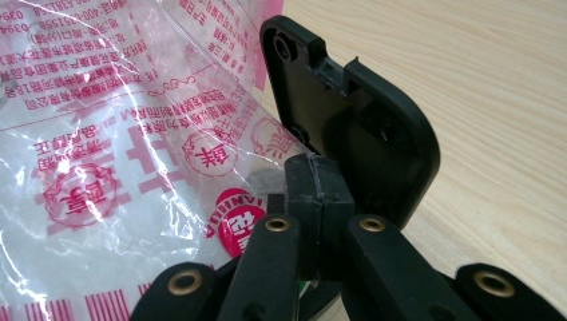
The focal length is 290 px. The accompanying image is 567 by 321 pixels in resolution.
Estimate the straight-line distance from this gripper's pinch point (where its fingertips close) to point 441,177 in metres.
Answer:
0.161

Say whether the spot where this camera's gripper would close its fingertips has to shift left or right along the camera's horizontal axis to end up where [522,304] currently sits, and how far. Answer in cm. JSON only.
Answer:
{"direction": "right", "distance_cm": 3.3}

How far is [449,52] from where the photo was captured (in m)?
0.293

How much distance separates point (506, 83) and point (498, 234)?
0.486ft

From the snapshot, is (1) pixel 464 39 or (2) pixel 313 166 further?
(1) pixel 464 39

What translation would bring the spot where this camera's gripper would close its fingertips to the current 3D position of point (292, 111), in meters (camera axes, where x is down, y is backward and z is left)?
(-0.028, -0.017, 0.005)

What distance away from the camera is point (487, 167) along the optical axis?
223 mm

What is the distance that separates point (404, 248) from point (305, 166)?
4.4 cm

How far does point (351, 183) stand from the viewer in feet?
0.324

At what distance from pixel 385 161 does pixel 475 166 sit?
185 mm

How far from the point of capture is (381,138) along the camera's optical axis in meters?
0.079

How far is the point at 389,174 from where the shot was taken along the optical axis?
8.7 centimetres

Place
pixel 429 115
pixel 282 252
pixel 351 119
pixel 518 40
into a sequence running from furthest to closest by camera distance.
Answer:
pixel 518 40, pixel 429 115, pixel 351 119, pixel 282 252

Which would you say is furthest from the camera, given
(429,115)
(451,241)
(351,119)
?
(429,115)

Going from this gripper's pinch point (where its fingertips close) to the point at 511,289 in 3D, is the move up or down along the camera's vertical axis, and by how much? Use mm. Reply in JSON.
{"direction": "down", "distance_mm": 18}

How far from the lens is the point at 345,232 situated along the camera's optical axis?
0.239 feet

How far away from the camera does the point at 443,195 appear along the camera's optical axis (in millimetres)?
217

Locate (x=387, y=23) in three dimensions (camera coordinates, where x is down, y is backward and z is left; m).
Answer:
(-0.157, -0.332, -0.120)

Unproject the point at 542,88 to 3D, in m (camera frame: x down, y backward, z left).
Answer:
(-0.062, -0.253, -0.227)

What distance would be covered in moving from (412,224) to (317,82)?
16.3 cm

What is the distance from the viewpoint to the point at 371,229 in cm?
7.0

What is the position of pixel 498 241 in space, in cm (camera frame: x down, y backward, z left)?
(5.5, -19.5, -14.5)

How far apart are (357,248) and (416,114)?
0.107ft

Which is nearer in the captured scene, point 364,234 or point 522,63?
point 364,234

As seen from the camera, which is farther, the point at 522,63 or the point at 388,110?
the point at 522,63

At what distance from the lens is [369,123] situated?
0.262 ft

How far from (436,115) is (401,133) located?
0.711ft
